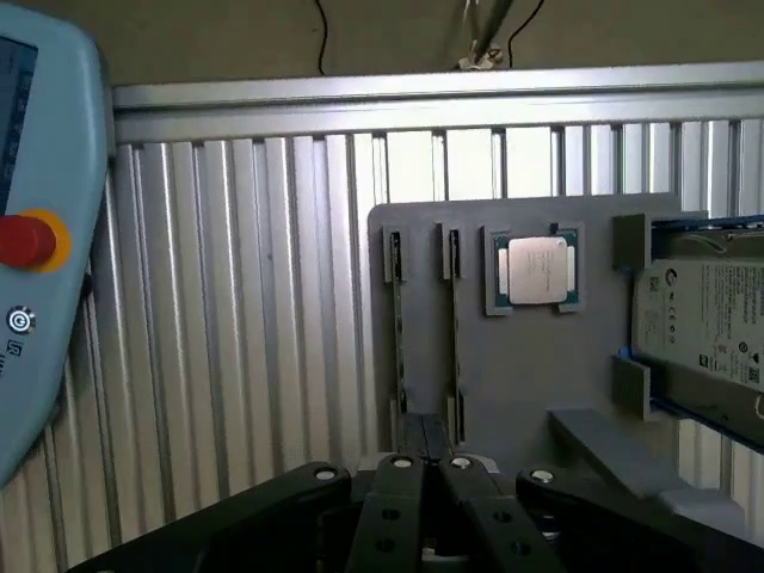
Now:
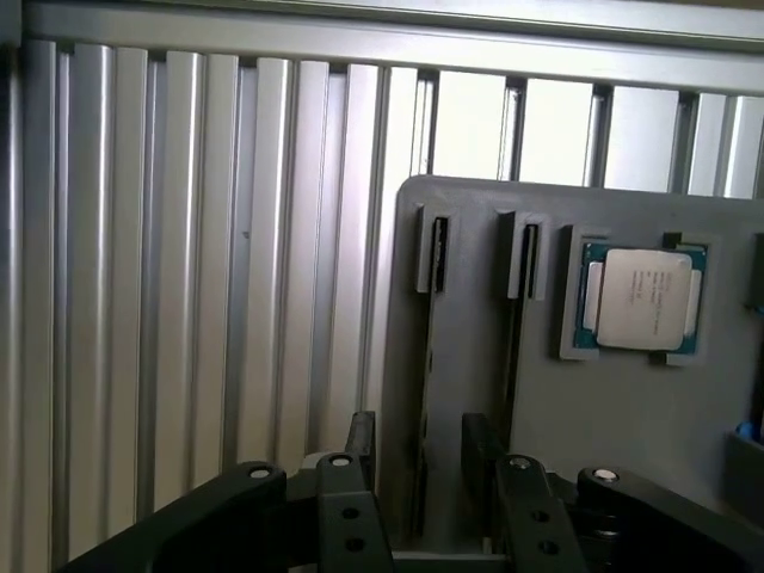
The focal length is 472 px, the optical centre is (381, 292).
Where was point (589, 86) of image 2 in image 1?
[488, 130]
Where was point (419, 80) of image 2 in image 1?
[374, 139]
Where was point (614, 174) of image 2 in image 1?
[512, 187]
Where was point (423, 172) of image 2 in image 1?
[384, 201]
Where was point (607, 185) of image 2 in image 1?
[508, 195]
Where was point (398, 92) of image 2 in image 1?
[360, 150]
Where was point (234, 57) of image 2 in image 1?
[248, 140]
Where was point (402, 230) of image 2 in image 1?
[373, 242]
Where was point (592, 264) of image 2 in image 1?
[500, 251]
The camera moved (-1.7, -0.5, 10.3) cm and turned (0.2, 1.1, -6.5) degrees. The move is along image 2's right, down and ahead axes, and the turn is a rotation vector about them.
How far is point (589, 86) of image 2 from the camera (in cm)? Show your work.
Same point in image 1: (488, 130)
Lens distortion: small
Without the rotation = (488, 130) rotated by (-0.2, -1.1, 6.5) degrees = (496, 145)
Disparity in x = 496 - 589 = -93 px
Pixels from centre = 496 - 381 = 115 px
Depth = (focal length * move right - pixels from centre * move ahead) / disparity = (472 * (-1.7) - 115 * 10.3) / (-93) = (-802.4 - 1184.5) / (-93) = -1986.9 / (-93) = 21.4 cm
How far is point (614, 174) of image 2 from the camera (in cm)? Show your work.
Same point in image 1: (512, 187)
Lens distortion: small
Without the rotation = (512, 187) rotated by (-0.2, -1.1, 6.5) degrees = (513, 204)
Disparity in x = 513 - 614 = -101 px
Pixels from centre = 513 - 381 = 132 px
Depth = (focal length * move right - pixels from centre * move ahead) / disparity = (472 * (-1.7) - 132 * 10.3) / (-101) = (-802.4 - 1359.6) / (-101) = -2162 / (-101) = 21.4 cm
